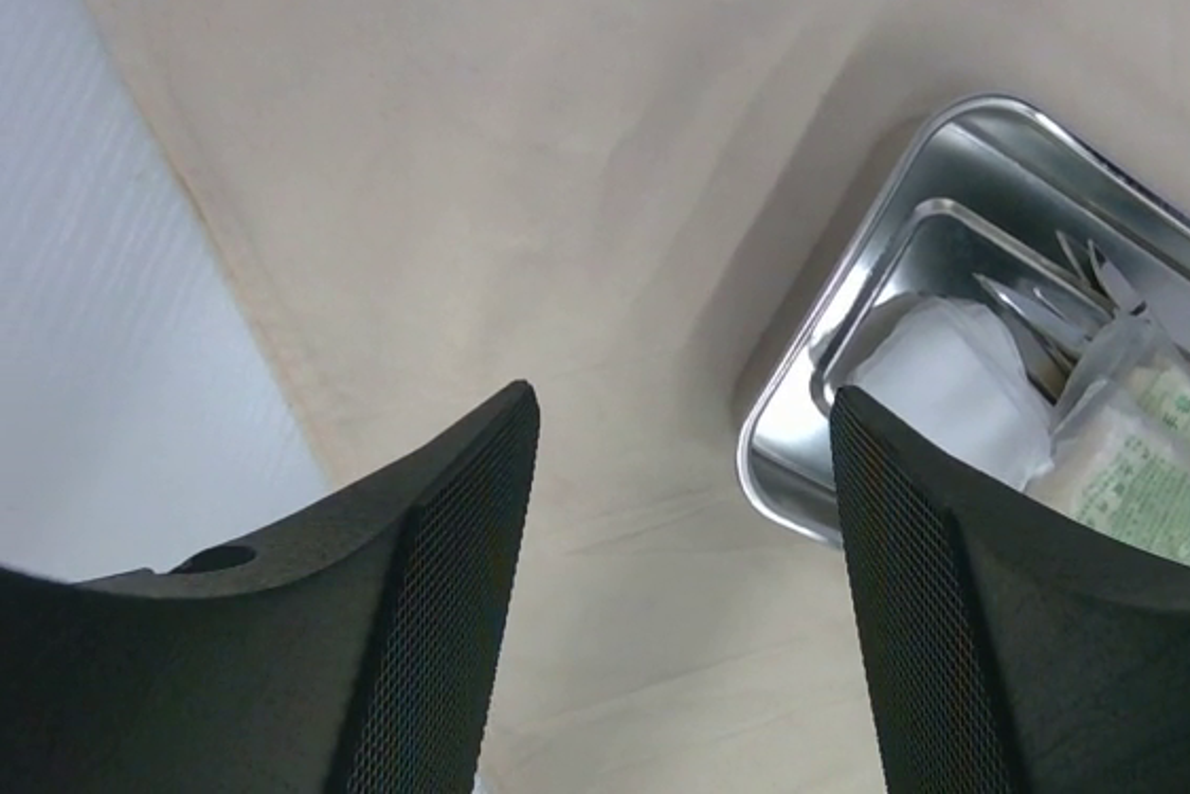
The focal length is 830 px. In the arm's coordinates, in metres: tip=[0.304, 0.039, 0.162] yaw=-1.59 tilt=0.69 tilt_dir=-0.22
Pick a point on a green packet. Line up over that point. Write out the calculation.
Green packet: pixel (1129, 477)
Spot straight below the gripper: (620, 271)
Error right in the picture ≈ 0.169 m
Error up in the picture ≈ -0.067 m
Picture right, in the arm's axes = (cos(yaw), sin(yaw)) = (cos(-1.59), sin(-1.59)) = (-0.019, -1.000)
Picture up, in the arm's axes = (-sin(yaw), cos(yaw)) = (1.000, -0.019)
Move = error right * picture right + error up * picture up = 0.169 * (-0.019, -1.000) + (-0.067) * (1.000, -0.019) = (-0.070, -0.168) m
New position = tip + move = (0.304, 0.039) + (-0.070, -0.168) = (0.234, -0.129) m
Distance to move = sqrt((-0.070)^2 + (-0.168)^2) = 0.182 m
Lined up to begin with (within 0.02 m)? 0.182 >= 0.02, so no
